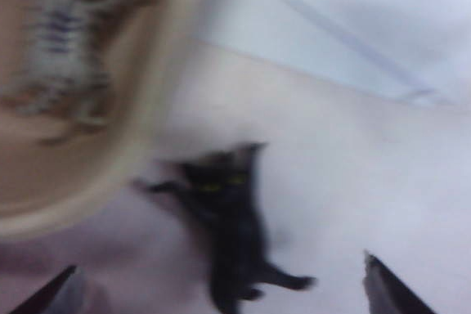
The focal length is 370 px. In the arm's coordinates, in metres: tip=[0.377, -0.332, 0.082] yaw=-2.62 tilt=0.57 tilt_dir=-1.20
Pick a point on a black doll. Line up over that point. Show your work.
Black doll: at (226, 214)
Where the gripper would land: (221, 239)
Gap right in the image ≈ 0.001 m
Gap up in the image ≈ 0.008 m
Image right, in the arm's axes = (cos(yaw), sin(yaw)) = (cos(-2.62), sin(-2.62)) = (-0.867, -0.498)
Image up, in the arm's axes = (-sin(yaw), cos(yaw)) = (0.498, -0.867)
Move = gap right · image right + gap up · image up = 0.001 · (-0.867, -0.498) + 0.008 · (0.498, -0.867) = (0.003, -0.007) m
Goal = tip + move = (0.377, -0.332) + (0.003, -0.007) = (0.380, -0.339) m
Length of the move = √(0.003² + (-0.007)²) = 0.008 m
Lined up to begin with (within 0.02 m)? 0.008 < 0.02, so yes
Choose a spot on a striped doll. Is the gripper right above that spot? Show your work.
Striped doll: at (66, 49)
Where the gripper would land: (221, 239)
Gap right in the image ≈ -0.049 m
Gap up in the image ≈ 0.061 m
Image right, in the arm's axes = (cos(yaw), sin(yaw)) = (cos(-2.62), sin(-2.62)) = (-0.867, -0.498)
Image up, in the arm's axes = (-sin(yaw), cos(yaw)) = (0.498, -0.867)
Move = gap right · image right + gap up · image up = -0.049 · (-0.867, -0.498) + 0.061 · (0.498, -0.867) = (0.073, -0.028) m
Goal = tip + move = (0.377, -0.332) + (0.073, -0.028) = (0.450, -0.360) m
Length of the move = √(0.073² + (-0.028)²) = 0.078 m
Lined up (within 0.02 m)? 0.078 ≥ 0.02, so no
